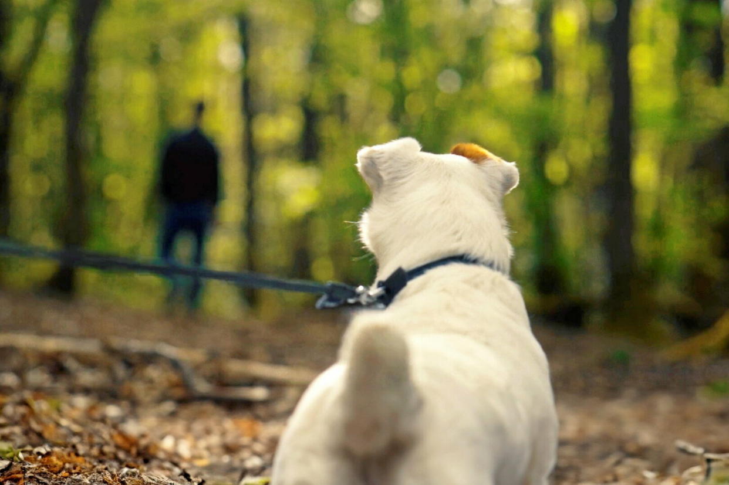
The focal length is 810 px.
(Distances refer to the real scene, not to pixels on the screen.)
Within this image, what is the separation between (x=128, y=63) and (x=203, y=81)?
9.57 ft

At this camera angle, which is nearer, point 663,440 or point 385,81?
point 663,440

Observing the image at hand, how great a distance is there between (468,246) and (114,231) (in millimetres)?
22506

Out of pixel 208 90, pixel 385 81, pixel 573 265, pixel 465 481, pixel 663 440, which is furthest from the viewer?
pixel 208 90

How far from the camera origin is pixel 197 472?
4.45m

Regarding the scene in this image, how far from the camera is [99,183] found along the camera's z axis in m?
20.9

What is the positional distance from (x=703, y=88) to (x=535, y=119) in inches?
102

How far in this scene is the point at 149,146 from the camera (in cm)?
2439

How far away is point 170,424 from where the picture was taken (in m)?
5.78

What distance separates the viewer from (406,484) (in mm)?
1948

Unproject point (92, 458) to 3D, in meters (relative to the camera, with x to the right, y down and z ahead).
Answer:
(-1.37, 1.09, 4.09)

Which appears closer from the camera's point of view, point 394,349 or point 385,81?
point 394,349

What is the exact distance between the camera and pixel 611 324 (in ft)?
42.0

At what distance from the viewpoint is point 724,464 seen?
377 cm

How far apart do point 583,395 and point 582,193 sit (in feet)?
38.1

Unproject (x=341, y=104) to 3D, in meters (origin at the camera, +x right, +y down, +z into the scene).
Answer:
(-0.58, -3.56, 21.02)

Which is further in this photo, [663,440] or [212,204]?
[212,204]

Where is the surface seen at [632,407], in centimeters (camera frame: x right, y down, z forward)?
(251, 155, 763)

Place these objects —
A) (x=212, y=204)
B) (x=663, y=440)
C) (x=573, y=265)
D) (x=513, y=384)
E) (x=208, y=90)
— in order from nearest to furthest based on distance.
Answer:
1. (x=513, y=384)
2. (x=663, y=440)
3. (x=212, y=204)
4. (x=573, y=265)
5. (x=208, y=90)

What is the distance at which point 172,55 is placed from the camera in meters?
21.7

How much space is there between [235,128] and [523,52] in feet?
49.4

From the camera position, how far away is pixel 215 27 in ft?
73.2

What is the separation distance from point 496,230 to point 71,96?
11601 millimetres
